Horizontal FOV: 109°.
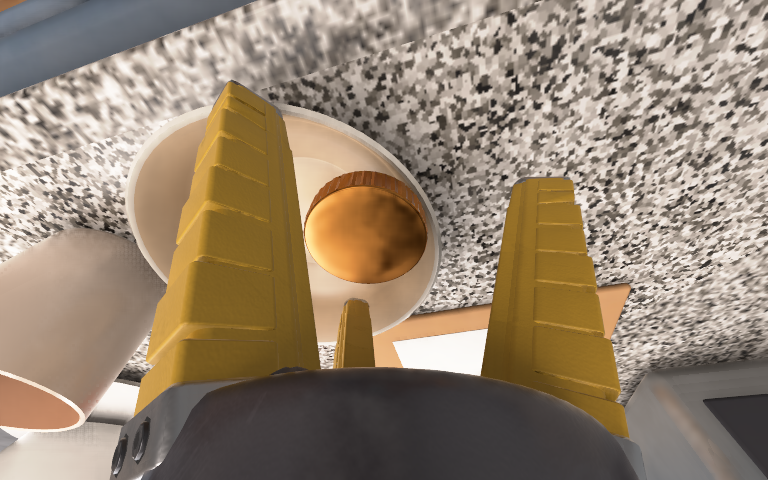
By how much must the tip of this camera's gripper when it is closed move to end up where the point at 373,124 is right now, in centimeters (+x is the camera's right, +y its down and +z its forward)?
(-0.6, -5.9, 2.9)

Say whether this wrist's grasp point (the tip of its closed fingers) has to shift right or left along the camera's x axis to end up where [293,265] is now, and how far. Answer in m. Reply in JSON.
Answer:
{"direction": "left", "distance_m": 0.021}

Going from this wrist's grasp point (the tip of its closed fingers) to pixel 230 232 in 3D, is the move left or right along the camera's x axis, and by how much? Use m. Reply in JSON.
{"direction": "left", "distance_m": 0.031}

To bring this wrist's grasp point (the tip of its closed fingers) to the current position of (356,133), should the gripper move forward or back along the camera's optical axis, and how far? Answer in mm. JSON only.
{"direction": "back", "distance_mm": 22}

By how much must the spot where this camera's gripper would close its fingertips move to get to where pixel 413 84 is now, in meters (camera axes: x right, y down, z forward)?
(0.016, -0.075, 0.016)

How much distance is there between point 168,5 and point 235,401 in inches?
10.10

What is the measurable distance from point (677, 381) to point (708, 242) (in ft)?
0.64

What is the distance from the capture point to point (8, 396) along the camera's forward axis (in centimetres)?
19.4

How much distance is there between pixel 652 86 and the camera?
15.1 cm

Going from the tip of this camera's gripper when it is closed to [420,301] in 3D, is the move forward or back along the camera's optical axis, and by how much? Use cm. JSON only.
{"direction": "forward", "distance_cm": 4.2}

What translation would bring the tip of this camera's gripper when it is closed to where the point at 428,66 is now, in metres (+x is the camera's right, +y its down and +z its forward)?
(0.023, -0.082, 0.011)

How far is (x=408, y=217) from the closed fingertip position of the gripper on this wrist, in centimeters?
1.9

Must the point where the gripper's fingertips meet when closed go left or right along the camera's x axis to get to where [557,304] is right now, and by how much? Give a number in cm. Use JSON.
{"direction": "right", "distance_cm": 4.3}

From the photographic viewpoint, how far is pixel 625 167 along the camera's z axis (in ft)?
0.59

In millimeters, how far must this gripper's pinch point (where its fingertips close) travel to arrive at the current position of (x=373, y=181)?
26

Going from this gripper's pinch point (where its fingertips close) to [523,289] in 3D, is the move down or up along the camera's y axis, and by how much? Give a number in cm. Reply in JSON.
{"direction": "down", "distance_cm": 2.4}

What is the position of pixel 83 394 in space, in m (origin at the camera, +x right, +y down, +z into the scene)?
(-0.182, 0.094, 0.167)

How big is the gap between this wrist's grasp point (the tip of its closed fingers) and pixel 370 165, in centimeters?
4.4

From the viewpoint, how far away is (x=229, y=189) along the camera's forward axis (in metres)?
0.06

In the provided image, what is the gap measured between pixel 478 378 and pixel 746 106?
9.78 inches
